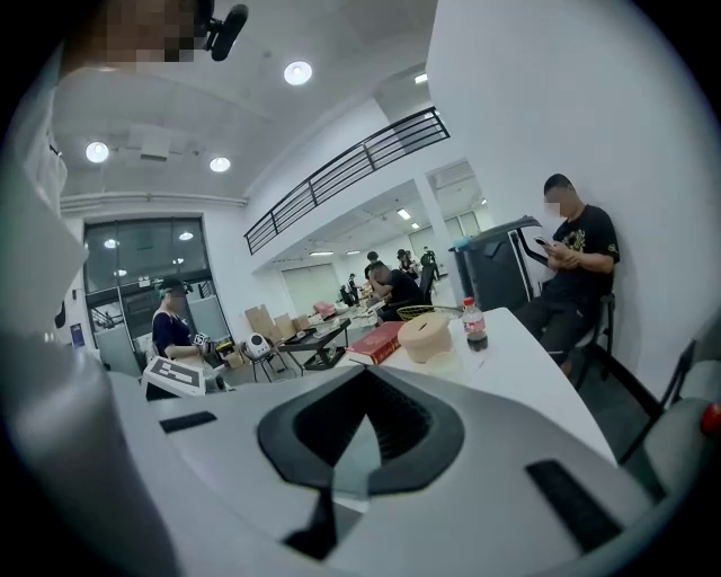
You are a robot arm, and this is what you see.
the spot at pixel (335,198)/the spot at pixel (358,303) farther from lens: the spot at pixel (358,303)
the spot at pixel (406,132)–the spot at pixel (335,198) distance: 1.93 m
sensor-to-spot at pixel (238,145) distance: 3.18 m
